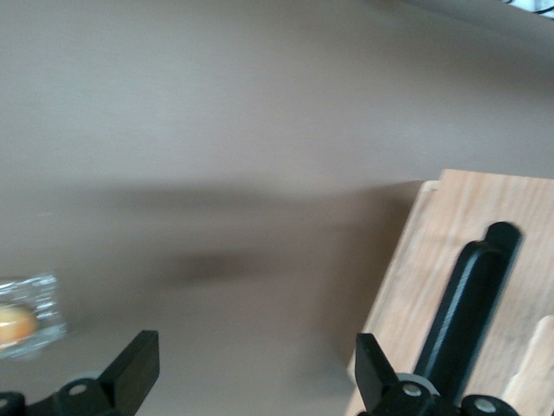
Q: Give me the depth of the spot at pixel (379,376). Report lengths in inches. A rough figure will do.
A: ~4 in
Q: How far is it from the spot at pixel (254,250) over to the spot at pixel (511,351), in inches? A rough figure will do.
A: ~12 in
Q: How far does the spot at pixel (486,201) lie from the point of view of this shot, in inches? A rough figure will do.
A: ~13 in
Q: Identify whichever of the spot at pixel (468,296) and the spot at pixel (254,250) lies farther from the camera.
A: the spot at pixel (254,250)
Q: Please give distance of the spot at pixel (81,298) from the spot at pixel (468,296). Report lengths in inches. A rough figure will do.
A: ~16 in
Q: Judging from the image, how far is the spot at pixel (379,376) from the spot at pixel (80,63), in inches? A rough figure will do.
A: ~16 in
